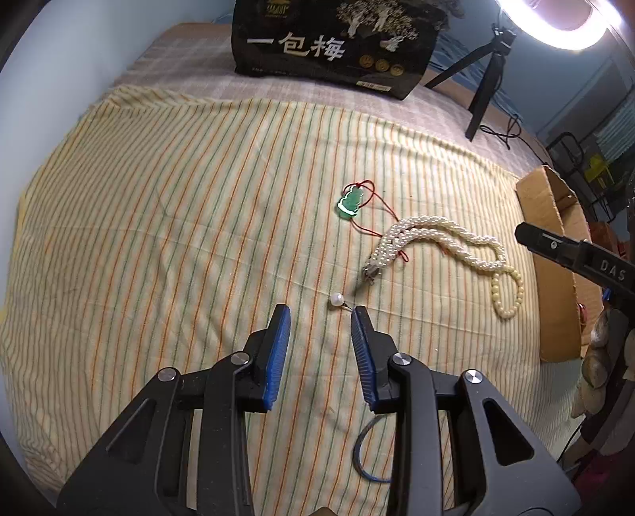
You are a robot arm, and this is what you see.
The surface at (393, 214) to the surface at (137, 132), how far? Use a full sentence.
distance from the surface at (393, 214) to the surface at (137, 132) is roughly 0.253 meters

What distance is the surface at (393, 214) from the camera at? Use a full sentence.
From the viewpoint of this photo, the surface at (393, 214) is 0.196 meters away.

Give me the depth of the surface at (137, 132). Use a full sentence.
From where the picture was taken, the surface at (137, 132) is about 0.168 meters away.

Report the depth value at the surface at (509, 170). Use a full sentence.
The surface at (509, 170) sits 0.290 meters from the camera.

In three-dimensional space, how far apart are the surface at (509, 170) and the surface at (490, 280)? Use a full sentence.
In the real scene, the surface at (509, 170) and the surface at (490, 280) are separated by 0.233 meters, point to point.

So how far away from us is the surface at (259, 44) in this picture? Use a full sentence.
Looking through the camera, the surface at (259, 44) is about 0.196 meters away.

